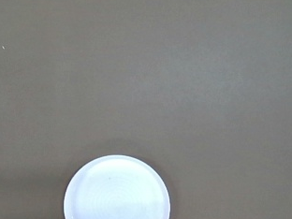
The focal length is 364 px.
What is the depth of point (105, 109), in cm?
62.8
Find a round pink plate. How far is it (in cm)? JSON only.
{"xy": [104, 185], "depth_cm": 64.2}
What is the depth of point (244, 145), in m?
0.631
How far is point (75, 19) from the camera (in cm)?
60.9
